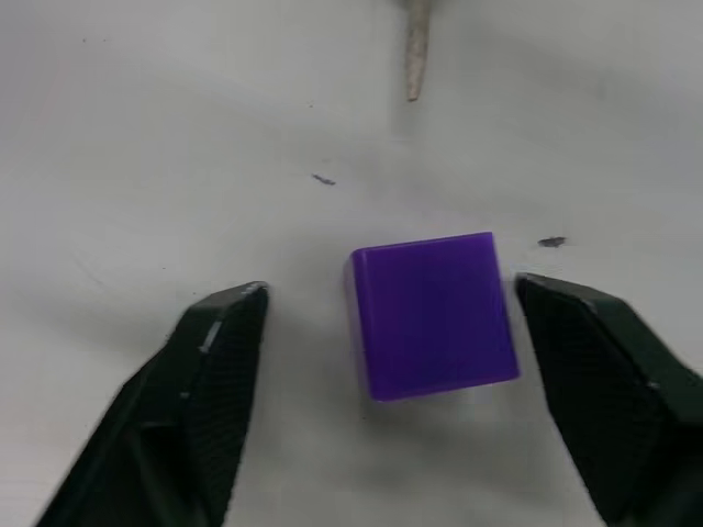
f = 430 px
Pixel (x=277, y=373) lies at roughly 9.9 centimetres from the camera.
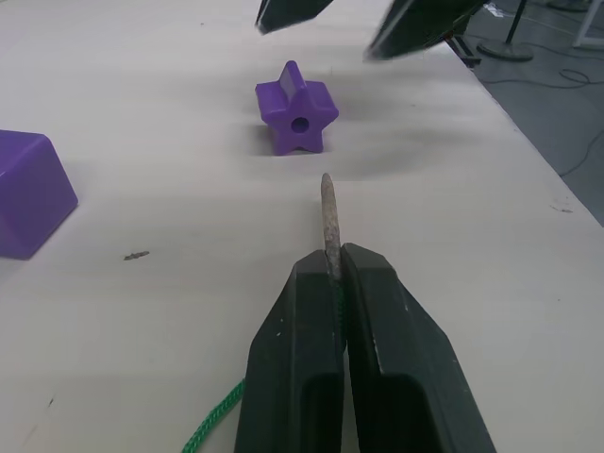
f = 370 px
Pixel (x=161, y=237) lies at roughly 12.6 centimetres from the camera.
